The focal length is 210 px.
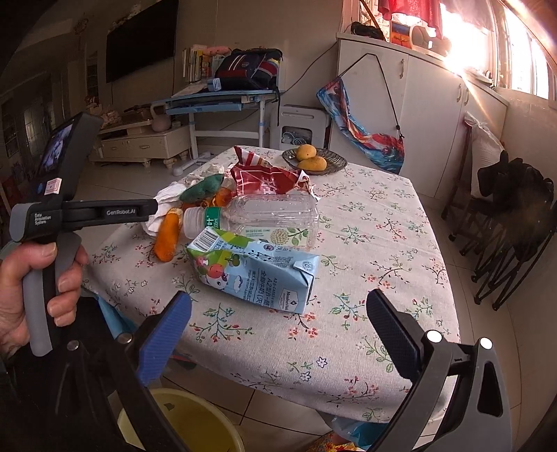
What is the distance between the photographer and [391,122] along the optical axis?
3.273 feet

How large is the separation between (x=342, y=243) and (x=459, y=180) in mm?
1307

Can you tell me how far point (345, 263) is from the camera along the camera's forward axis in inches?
9.85

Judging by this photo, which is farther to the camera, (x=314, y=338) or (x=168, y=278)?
(x=168, y=278)

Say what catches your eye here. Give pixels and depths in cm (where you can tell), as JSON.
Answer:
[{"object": "blue milk carton", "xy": [258, 271], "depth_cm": 18.9}, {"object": "yellow bucket", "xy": [181, 424]}]

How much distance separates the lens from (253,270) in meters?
0.191

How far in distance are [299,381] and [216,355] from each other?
0.249 feet

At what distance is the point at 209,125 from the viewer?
1.534 m

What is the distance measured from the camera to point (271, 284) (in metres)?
0.183

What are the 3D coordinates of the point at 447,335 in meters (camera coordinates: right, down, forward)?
(0.181, 0.109, 0.155)

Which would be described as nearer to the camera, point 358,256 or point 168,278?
point 168,278

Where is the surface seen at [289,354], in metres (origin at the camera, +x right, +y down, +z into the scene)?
(0.009, 0.102, 0.159)

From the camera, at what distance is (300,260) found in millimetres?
187

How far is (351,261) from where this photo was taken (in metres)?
0.253

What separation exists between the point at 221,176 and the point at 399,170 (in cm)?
119.4

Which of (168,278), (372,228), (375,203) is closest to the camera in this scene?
(168,278)

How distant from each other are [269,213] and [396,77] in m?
1.226

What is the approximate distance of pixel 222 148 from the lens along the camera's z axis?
165.4 cm
